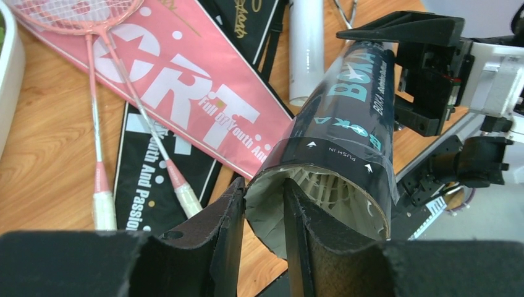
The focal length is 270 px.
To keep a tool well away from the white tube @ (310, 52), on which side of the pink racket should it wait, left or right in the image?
Left
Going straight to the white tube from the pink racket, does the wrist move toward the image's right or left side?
Right
